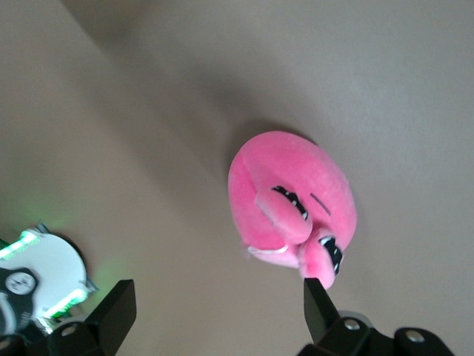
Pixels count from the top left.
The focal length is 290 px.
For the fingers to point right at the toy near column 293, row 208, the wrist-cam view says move up.
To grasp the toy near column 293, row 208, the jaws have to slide right.
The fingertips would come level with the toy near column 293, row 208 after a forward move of 10 centimeters.
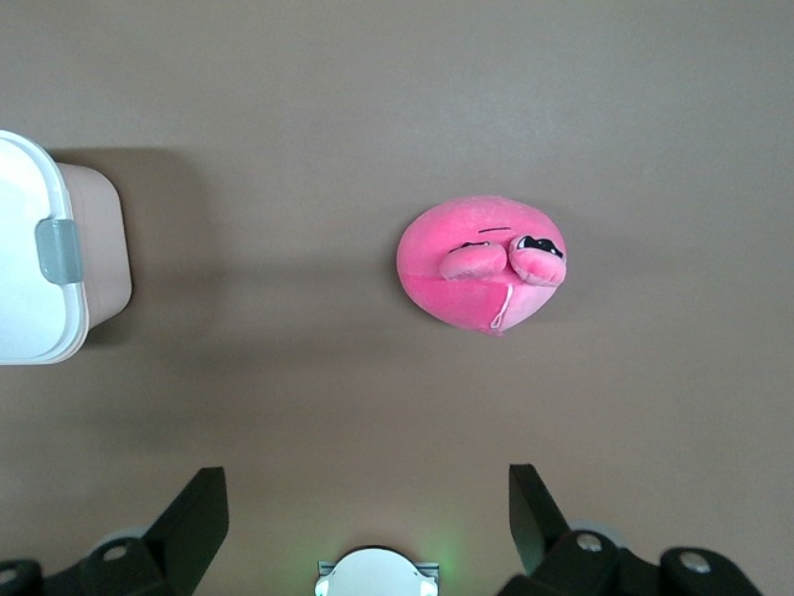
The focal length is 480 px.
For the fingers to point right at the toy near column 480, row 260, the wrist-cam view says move up.
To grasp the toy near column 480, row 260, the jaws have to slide right.
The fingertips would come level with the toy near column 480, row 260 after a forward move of 27 centimeters.
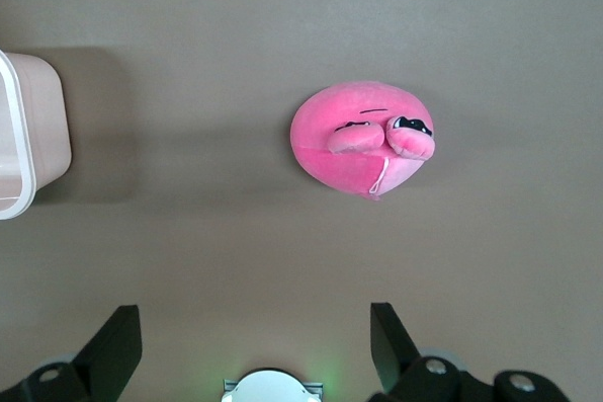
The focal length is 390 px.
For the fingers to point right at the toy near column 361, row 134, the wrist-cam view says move up.
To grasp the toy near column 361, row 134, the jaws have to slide right.
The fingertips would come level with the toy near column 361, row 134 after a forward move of 26 centimeters.
